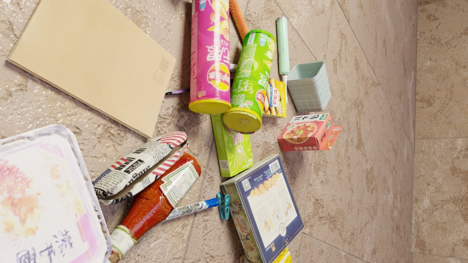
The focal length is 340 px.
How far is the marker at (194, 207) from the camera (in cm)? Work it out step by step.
Opposite edges: (168, 214), (218, 200)
True span across the view ≈ 8.7 cm
Span in pixels = √((218 − 168)² + (214 − 200)²) = 52 px
Distance from the camera = focal length × true span ÷ span in pixels = 340 × 8.7 ÷ 52 = 56.9 cm
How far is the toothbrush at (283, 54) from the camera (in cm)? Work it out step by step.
Opposite edges: (281, 16), (285, 83)
True span across the view ≈ 17.2 cm
Span in pixels = √((285 − 281)² + (83 − 16)²) = 67 px
Distance from the camera = focal length × true span ÷ span in pixels = 340 × 17.2 ÷ 67 = 87.3 cm
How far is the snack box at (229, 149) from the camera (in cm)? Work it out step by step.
Opposite edges: (222, 113), (233, 176)
True span across the view ≈ 12.7 cm
Span in pixels = √((233 − 222)² + (176 − 113)²) = 64 px
Distance from the camera = focal length × true span ÷ span in pixels = 340 × 12.7 ÷ 64 = 67.5 cm
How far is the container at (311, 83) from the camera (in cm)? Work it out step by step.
Opposite edges: (308, 62), (308, 112)
True span across the view ≈ 13.3 cm
Span in pixels = 112 − 62 = 50 px
Distance from the camera = focal length × true span ÷ span in pixels = 340 × 13.3 ÷ 50 = 90.4 cm
